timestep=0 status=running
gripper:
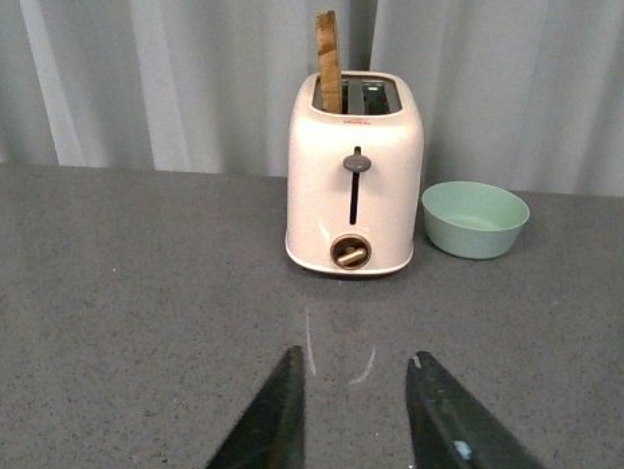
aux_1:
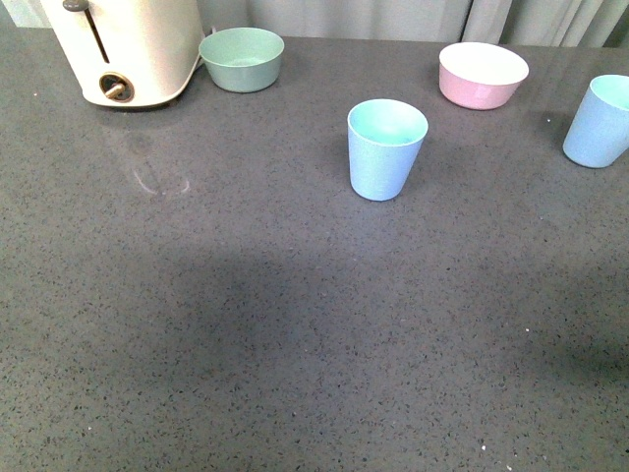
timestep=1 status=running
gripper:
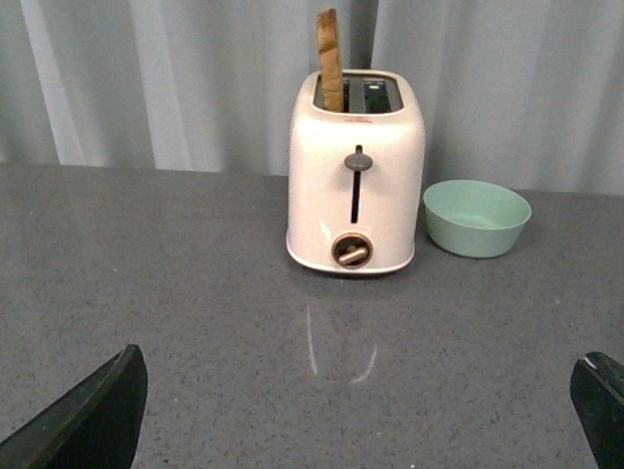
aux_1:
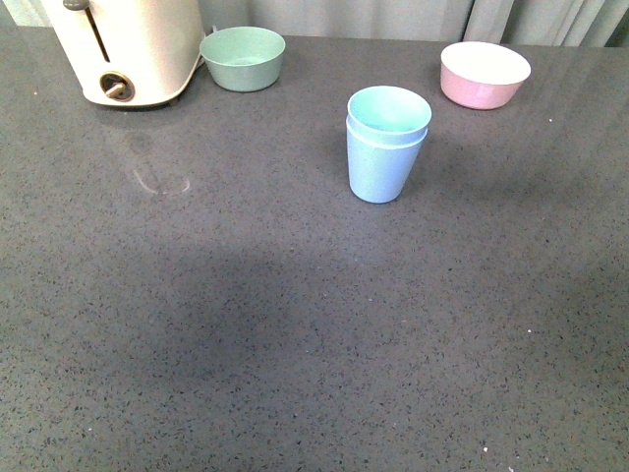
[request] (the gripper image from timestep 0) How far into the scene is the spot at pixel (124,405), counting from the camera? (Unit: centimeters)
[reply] 40.6
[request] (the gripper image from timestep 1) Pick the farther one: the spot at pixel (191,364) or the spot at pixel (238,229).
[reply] spot at pixel (238,229)
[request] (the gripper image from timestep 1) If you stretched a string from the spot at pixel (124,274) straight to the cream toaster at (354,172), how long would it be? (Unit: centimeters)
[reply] 27.0
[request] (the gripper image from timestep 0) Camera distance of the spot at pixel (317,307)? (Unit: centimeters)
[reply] 51.9
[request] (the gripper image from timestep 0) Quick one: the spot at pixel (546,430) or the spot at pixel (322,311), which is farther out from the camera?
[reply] spot at pixel (322,311)
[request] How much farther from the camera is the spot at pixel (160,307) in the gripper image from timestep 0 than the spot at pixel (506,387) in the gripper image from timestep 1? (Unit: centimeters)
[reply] 8.7
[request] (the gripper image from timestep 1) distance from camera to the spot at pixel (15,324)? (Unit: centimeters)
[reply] 48.7
